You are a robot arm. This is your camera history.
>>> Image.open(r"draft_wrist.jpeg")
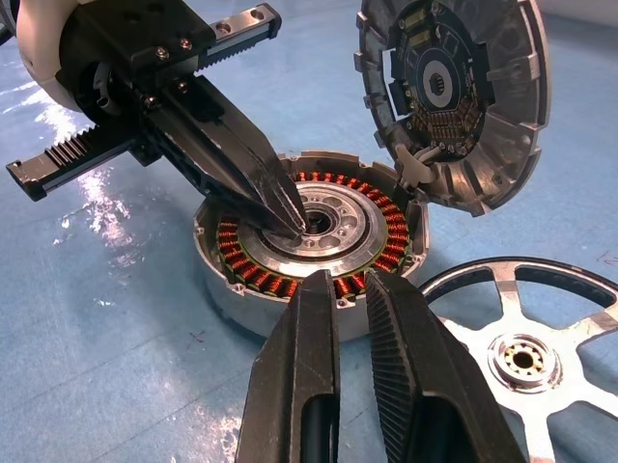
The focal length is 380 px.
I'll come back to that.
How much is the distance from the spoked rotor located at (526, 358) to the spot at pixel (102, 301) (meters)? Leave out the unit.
0.170

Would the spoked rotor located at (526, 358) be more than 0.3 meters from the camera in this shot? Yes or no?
no

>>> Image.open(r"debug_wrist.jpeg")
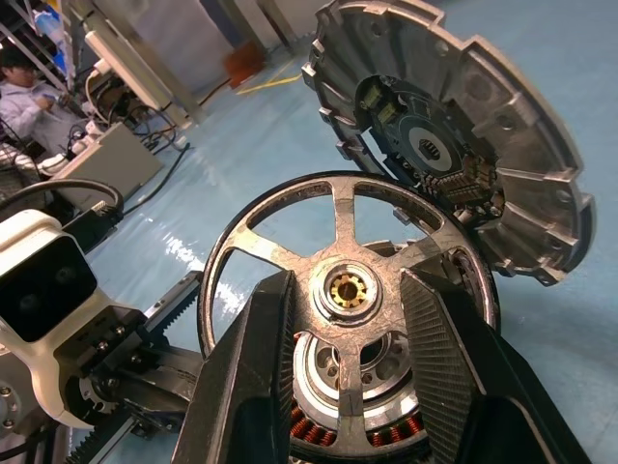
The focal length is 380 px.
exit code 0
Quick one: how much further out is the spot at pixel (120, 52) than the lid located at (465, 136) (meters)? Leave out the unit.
0.662

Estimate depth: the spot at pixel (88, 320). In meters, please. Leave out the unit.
0.184

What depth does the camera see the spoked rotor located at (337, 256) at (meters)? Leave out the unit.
0.103

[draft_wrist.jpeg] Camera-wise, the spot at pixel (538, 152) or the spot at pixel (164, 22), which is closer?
spot at pixel (538, 152)

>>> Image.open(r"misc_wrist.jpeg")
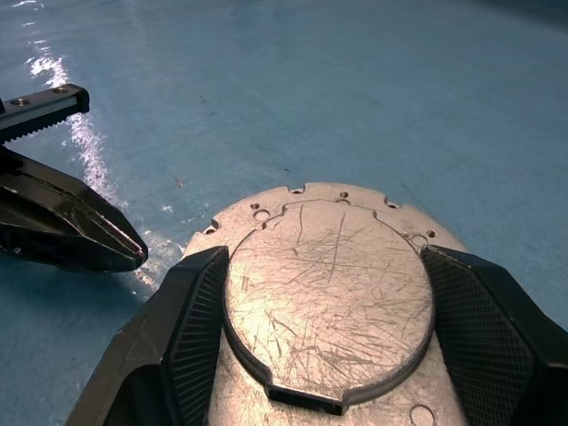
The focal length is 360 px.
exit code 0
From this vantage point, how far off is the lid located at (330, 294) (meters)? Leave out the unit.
0.093

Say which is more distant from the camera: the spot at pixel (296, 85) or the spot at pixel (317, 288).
spot at pixel (296, 85)

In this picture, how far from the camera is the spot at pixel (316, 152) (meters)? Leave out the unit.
0.214

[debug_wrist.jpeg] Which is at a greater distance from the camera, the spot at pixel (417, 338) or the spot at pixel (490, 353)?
spot at pixel (417, 338)

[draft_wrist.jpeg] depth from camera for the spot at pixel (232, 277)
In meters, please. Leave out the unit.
0.142

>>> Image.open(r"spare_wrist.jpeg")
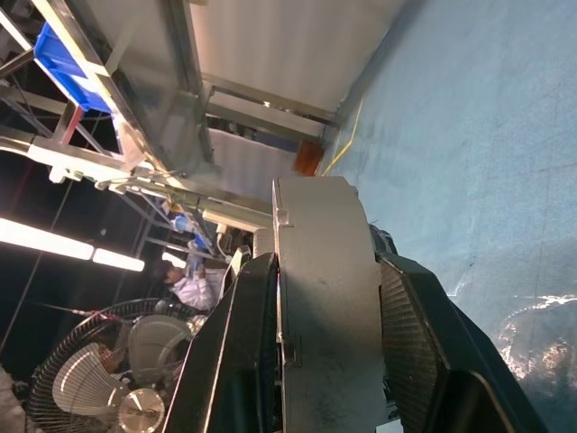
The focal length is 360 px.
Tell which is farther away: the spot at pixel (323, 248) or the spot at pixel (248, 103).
spot at pixel (248, 103)

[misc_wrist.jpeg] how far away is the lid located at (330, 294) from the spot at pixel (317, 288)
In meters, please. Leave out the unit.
0.004

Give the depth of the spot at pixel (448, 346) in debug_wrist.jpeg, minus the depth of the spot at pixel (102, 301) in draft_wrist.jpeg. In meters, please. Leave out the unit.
-0.100

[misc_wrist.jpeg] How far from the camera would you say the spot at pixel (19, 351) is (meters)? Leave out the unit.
0.128

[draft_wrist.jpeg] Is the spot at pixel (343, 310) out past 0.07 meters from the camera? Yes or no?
yes

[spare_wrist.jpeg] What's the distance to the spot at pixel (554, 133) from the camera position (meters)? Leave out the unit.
0.190

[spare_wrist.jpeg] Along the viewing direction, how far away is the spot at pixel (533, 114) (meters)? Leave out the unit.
0.210

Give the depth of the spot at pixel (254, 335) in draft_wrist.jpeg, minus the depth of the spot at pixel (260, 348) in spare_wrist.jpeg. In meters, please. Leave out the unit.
0.095

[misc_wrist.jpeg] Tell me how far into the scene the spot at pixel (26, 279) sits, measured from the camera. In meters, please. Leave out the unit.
0.148

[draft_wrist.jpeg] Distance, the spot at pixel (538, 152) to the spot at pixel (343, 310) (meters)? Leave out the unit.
0.070

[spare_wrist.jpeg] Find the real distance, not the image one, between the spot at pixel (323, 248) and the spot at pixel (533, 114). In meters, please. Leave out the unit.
0.196

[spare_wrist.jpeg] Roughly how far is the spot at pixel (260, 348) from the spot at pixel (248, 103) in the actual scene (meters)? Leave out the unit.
0.964

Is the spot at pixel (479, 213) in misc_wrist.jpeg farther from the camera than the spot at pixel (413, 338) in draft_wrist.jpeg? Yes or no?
yes

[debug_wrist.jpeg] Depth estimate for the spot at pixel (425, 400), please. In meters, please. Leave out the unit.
0.079

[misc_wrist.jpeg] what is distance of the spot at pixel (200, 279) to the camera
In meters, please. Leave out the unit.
0.082

